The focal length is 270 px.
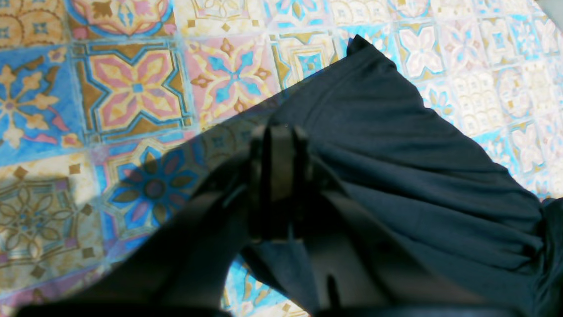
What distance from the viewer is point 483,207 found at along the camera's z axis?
33.6 cm

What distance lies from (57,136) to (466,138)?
45.4 cm

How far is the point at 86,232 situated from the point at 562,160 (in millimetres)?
684

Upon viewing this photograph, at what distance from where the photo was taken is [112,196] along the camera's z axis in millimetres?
217

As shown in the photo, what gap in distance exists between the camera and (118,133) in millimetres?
225

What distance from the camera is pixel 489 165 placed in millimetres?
368

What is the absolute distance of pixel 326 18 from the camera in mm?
322

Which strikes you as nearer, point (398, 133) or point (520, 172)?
point (398, 133)

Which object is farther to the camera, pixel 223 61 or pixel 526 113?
pixel 526 113

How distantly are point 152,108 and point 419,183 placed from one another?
0.944 feet

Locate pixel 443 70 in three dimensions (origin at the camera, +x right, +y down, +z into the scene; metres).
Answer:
(0.229, -0.125, 0.382)

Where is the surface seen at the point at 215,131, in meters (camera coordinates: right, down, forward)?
(-0.063, -0.026, 0.255)

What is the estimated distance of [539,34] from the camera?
0.49 meters

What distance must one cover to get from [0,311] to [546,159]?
0.69 meters

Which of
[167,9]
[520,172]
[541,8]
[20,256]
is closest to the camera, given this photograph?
[20,256]

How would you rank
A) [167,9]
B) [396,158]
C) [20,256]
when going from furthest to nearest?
[396,158] > [167,9] > [20,256]

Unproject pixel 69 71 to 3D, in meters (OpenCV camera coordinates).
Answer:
(-0.175, -0.072, 0.218)

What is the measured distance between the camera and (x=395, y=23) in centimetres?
36.2

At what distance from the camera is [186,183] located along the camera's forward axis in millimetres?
239

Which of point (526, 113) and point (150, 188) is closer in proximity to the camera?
point (150, 188)

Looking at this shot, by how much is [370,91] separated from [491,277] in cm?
28.7

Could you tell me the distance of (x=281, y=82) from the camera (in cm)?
28.8

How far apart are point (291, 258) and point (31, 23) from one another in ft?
0.96
